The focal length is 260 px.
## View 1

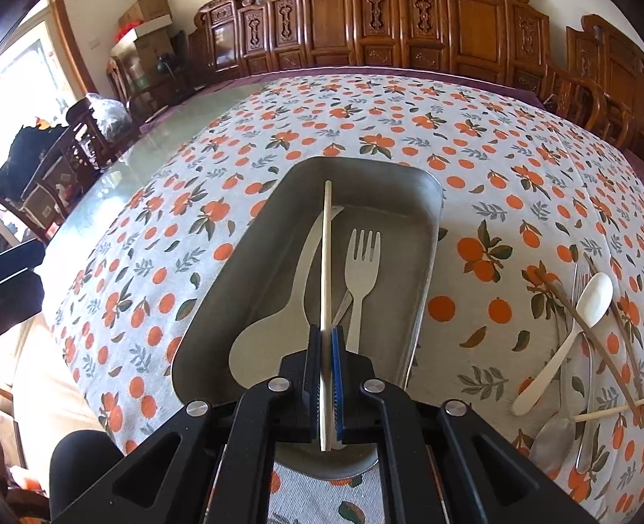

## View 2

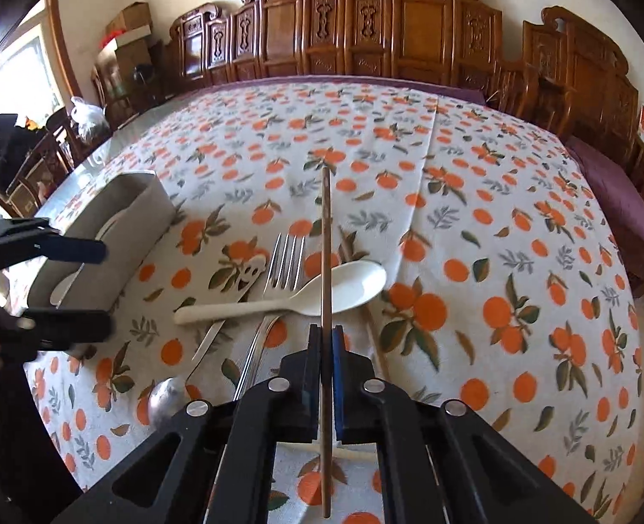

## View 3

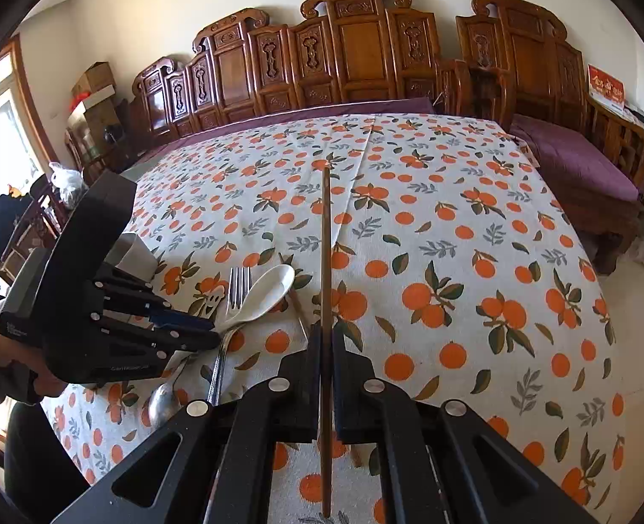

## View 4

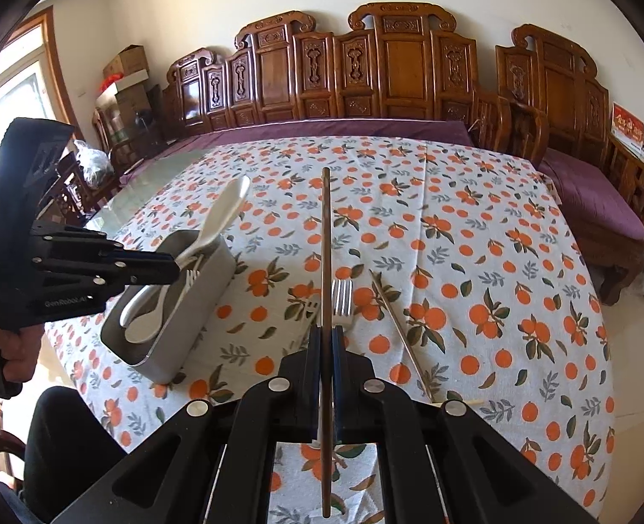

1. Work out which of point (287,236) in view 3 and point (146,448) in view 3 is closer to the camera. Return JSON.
{"value": "point (146,448) in view 3"}
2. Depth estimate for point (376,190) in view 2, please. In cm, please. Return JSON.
{"value_cm": 24.4}
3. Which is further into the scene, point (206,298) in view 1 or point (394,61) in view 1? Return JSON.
{"value": "point (394,61) in view 1"}
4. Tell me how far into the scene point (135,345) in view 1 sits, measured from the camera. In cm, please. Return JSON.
{"value_cm": 19.4}
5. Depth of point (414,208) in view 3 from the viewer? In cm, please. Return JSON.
{"value_cm": 28.1}
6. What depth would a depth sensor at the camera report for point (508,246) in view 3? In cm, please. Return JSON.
{"value_cm": 21.7}
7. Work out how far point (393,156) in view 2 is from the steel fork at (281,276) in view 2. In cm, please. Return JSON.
{"value_cm": 19.6}
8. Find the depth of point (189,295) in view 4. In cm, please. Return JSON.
{"value_cm": 26.7}
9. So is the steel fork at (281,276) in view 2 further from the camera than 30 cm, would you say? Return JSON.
{"value": false}
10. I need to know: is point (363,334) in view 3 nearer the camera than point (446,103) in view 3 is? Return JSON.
{"value": true}
